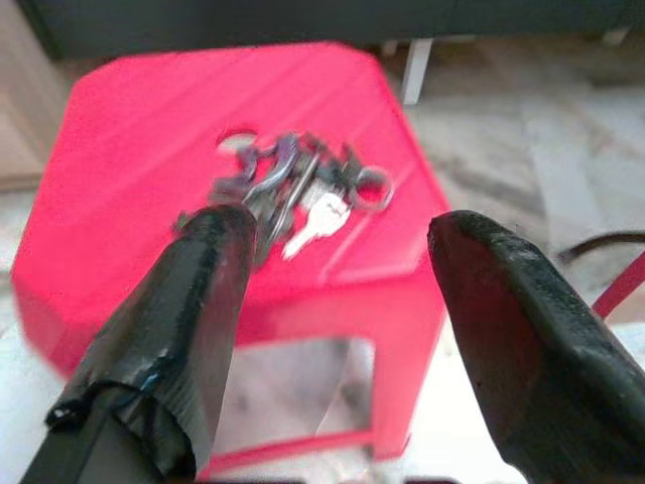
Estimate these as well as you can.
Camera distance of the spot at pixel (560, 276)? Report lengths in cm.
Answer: 6.7 cm
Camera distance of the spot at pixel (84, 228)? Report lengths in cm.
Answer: 24.4 cm
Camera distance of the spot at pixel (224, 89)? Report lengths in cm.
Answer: 33.6 cm
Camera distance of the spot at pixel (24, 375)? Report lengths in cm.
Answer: 64.0 cm
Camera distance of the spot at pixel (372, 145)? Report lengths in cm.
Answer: 29.2 cm
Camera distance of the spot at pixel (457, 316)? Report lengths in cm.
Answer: 8.7 cm
